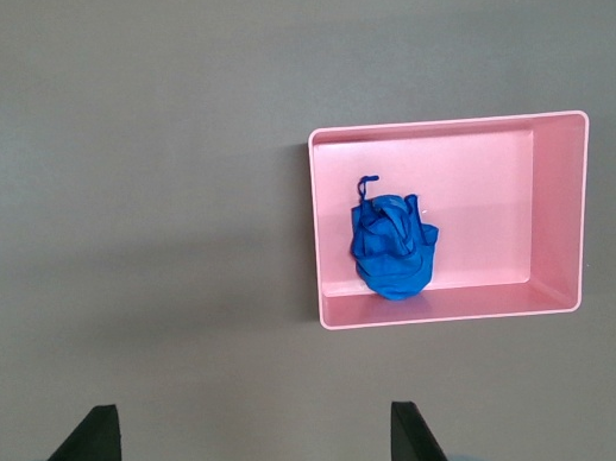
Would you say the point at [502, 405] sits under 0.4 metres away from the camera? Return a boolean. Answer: false
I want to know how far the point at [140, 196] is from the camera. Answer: 0.621 metres
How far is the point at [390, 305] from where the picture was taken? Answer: 0.619 metres
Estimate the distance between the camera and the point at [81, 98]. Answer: 0.596 metres
